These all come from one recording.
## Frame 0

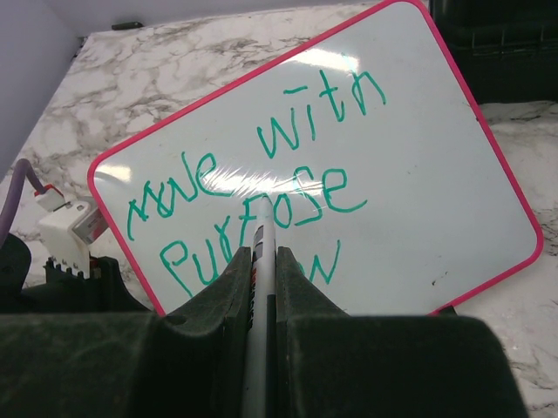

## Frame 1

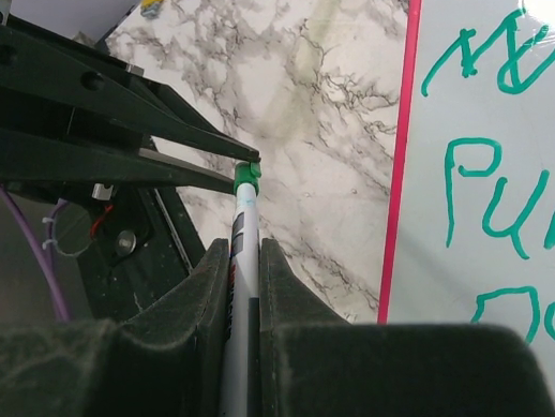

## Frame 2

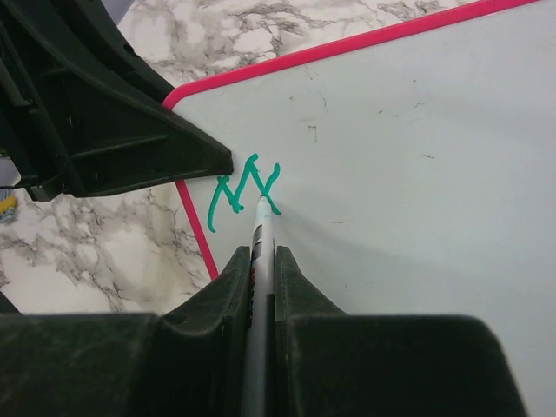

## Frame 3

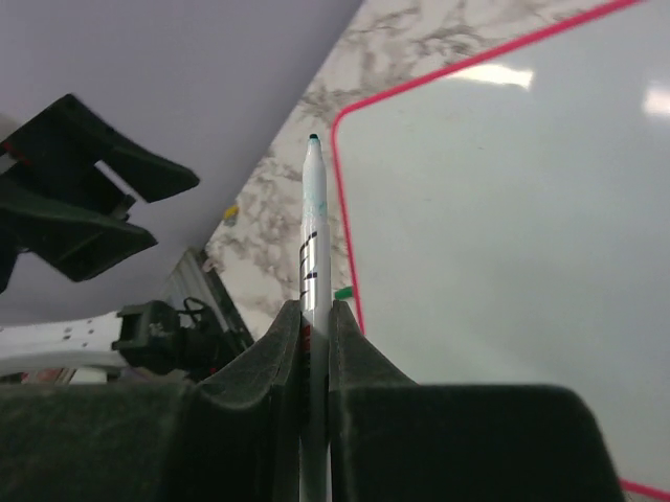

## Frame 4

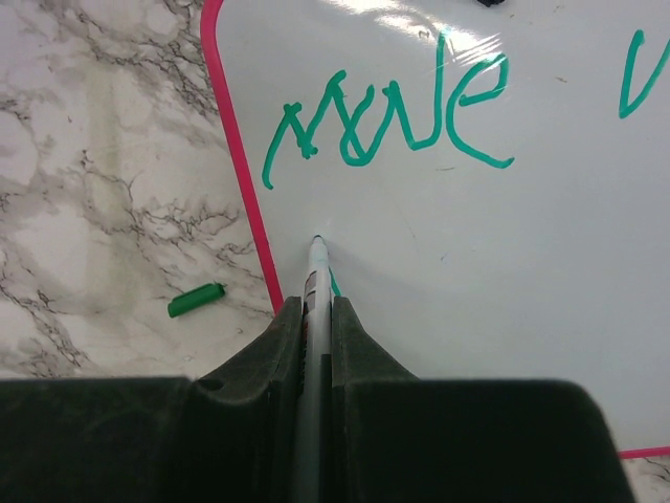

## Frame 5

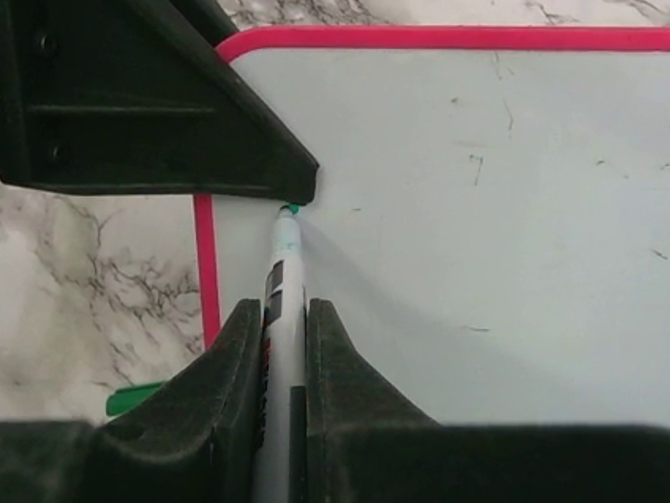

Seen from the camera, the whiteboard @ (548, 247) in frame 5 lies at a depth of 18.3 cm.
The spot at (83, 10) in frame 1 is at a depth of 60.7 cm.
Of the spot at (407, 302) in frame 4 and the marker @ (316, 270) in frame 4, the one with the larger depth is the spot at (407, 302) in frame 4.
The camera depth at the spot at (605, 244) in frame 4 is 18.7 cm.
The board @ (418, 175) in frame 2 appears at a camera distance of 16.1 cm.
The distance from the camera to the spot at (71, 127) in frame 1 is 19.1 cm.
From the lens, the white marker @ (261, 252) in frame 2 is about 13.5 cm away.
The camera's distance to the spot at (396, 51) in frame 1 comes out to 37.8 cm.
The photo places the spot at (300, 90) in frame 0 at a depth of 31.1 cm.
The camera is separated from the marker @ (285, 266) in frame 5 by 15.5 cm.
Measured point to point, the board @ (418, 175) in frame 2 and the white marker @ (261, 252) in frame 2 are 8.4 cm apart.
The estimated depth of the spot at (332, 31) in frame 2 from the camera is 40.5 cm.
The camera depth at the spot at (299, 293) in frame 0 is 9.5 cm.
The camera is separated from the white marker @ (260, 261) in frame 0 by 13.0 cm.
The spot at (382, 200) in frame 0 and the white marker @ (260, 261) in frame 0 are 20.9 cm apart.
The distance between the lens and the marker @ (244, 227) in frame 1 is 14.8 cm.
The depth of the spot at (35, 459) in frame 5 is 3.4 cm.
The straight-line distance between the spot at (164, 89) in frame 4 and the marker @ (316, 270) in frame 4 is 26.5 cm.
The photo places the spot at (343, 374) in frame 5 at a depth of 10.0 cm.
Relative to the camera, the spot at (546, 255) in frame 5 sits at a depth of 18.5 cm.
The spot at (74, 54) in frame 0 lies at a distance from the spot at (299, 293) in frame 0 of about 94.6 cm.
